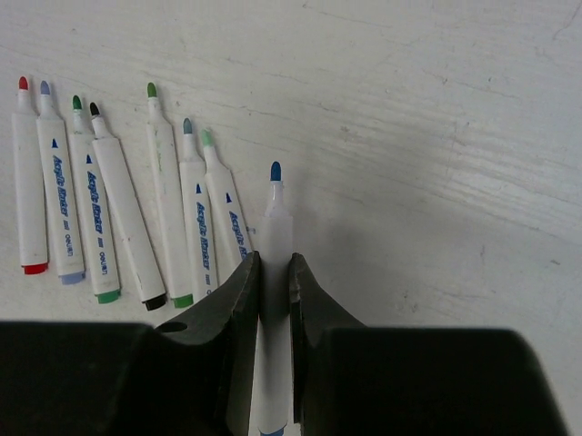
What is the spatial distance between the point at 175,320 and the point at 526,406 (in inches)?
2.76

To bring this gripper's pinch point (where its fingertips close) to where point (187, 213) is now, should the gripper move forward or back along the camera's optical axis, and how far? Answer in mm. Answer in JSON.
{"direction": "forward", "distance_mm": 22}

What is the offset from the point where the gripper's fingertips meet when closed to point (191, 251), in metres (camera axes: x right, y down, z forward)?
(-0.042, -0.003, 0.024)

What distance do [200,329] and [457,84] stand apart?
13.2 centimetres

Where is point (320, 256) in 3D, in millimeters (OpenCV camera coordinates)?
(14, 15, 166)

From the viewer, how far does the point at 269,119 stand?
16.3 centimetres

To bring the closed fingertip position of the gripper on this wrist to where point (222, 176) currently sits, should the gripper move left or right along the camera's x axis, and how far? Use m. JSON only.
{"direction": "left", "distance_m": 0.026}

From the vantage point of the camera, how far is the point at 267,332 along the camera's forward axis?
139mm

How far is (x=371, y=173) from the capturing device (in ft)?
0.503

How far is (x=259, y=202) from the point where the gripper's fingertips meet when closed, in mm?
35

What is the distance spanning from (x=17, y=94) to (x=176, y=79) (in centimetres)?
10.6

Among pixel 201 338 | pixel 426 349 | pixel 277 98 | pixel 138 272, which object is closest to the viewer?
pixel 426 349

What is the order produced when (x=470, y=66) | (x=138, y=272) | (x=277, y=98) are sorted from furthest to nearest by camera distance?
(x=138, y=272), (x=277, y=98), (x=470, y=66)

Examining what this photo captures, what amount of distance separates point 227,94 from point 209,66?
0.016 metres

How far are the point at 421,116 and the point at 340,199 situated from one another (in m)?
0.048

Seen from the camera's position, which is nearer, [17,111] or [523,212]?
[523,212]

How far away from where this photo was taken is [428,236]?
151 millimetres

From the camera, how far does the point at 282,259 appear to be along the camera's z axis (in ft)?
0.460

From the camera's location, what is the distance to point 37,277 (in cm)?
22.0

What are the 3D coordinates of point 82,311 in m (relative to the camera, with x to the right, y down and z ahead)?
(-0.127, 0.053, 0.214)

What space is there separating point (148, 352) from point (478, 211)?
14.1 cm

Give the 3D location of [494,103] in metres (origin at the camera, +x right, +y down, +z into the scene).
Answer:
(0.078, -0.047, 0.136)

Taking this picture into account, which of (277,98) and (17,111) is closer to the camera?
(277,98)

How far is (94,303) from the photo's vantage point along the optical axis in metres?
0.210

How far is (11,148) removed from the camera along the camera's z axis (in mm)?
211

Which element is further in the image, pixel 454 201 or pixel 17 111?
pixel 17 111

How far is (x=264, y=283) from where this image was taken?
140 mm
